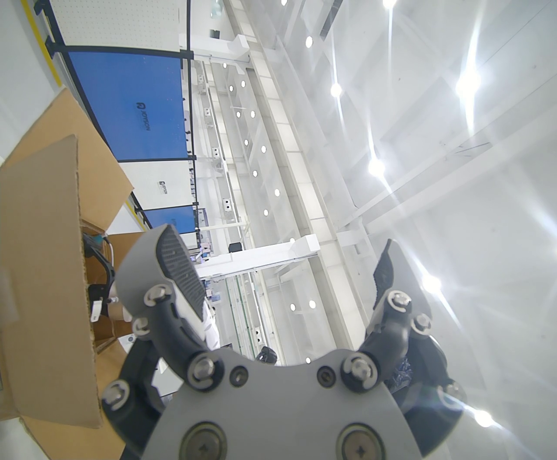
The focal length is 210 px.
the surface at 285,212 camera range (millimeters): 9807
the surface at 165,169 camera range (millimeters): 3029
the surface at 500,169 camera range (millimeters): 3726
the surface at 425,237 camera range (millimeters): 5371
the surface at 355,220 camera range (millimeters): 7768
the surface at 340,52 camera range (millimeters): 6758
